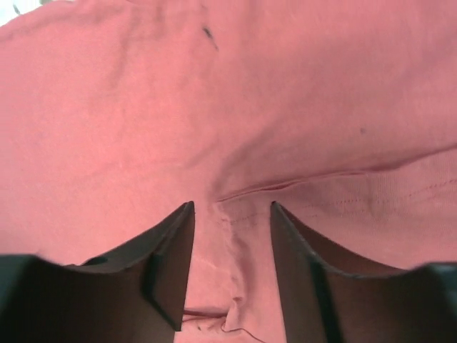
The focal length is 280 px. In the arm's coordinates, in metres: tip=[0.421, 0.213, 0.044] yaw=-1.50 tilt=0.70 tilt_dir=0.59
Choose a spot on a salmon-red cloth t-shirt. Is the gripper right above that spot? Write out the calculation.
Salmon-red cloth t-shirt: pixel (143, 107)
Going straight down, the gripper lands at: (249, 192)
Error right in the image ≈ -0.074 m
Error up in the image ≈ 0.051 m
Image right, in the arm's axes = (cos(yaw), sin(yaw)) = (cos(-1.50), sin(-1.50)) = (0.071, -0.997)
Image up, in the arm's axes = (-sin(yaw), cos(yaw)) = (0.997, 0.071)
Move = error right × image right + error up × image up = -0.074 × (0.071, -0.997) + 0.051 × (0.997, 0.071) = (0.046, 0.077) m
Goal = tip + move = (0.421, 0.213) + (0.046, 0.077) = (0.467, 0.290) m
Length of the move = √(0.046² + 0.077²) = 0.090 m
Lined up (within 0.02 m)? 0.090 ≥ 0.02, so no
